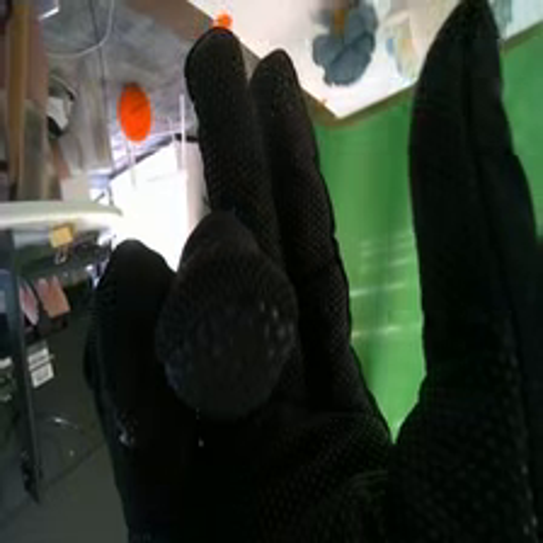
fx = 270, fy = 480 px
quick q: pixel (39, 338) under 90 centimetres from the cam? Yes
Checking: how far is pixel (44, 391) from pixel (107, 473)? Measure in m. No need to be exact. Roughly 0.13 metres.
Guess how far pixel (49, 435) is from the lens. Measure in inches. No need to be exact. 18 inches or so.
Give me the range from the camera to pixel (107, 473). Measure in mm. Close to 507 millimetres.
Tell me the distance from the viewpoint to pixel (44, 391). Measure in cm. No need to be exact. That's 46 centimetres.
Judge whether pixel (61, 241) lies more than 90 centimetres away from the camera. No
